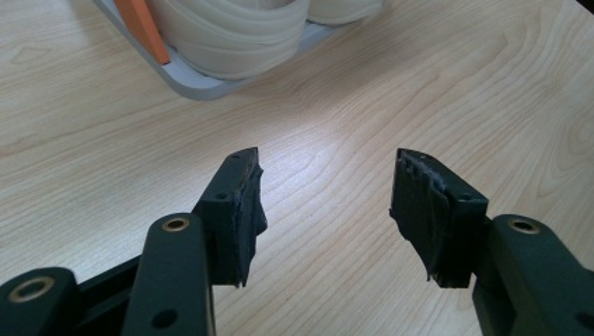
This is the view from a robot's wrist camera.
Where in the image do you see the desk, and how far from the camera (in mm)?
x=420, y=84, 264 millimeters

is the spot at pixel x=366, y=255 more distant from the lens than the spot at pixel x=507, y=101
Nope

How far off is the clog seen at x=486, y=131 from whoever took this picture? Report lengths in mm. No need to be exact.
There isn't a clog in this view.

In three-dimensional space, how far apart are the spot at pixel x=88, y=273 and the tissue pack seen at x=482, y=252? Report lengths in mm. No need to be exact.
I can't answer that: there isn't a tissue pack in the photo.

